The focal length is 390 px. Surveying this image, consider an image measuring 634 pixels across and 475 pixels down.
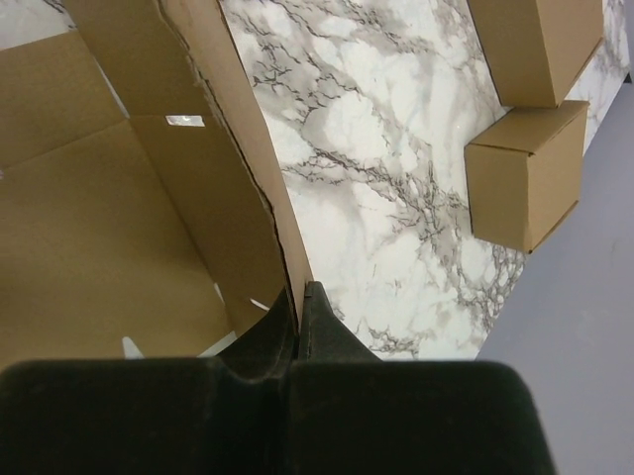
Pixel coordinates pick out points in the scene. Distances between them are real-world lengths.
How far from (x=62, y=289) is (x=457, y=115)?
0.320 meters

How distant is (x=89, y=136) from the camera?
0.579ft

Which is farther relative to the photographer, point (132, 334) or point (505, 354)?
point (505, 354)

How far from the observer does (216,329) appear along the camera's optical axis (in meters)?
0.252

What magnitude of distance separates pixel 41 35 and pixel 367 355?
0.597 ft

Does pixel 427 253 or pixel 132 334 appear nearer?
pixel 132 334

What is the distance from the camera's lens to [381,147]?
297 mm

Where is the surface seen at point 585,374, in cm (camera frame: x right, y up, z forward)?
(33.8, -17.1, 48.7)

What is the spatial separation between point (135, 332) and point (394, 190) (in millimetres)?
216

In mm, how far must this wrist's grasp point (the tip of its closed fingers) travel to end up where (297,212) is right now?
125

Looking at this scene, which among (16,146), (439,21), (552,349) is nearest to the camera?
(16,146)

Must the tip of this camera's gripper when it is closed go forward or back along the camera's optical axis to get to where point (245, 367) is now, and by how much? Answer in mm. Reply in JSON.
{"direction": "back", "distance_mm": 77}

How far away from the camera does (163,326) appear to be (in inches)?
9.03

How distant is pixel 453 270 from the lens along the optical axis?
42.0 centimetres

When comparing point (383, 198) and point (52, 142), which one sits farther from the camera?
point (383, 198)

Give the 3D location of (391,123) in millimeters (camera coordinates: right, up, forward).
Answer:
(55, 89, 296)

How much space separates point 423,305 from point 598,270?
297 millimetres

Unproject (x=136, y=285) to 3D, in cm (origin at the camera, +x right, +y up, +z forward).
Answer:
(-10.1, -2.5, 21.2)

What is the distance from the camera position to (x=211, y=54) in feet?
0.427

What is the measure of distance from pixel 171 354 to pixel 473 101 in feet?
1.056

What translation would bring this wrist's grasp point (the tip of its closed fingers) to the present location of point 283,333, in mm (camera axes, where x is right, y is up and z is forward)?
(-3, -3, -55)

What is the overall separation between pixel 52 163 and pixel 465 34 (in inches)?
12.19

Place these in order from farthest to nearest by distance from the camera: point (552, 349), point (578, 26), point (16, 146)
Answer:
point (552, 349), point (578, 26), point (16, 146)

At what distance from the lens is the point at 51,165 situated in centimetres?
17.2

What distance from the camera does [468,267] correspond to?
17.29 inches

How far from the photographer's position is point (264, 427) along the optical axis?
53mm

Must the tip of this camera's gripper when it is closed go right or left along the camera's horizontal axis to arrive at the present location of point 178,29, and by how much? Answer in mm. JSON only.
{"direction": "left", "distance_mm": 40}
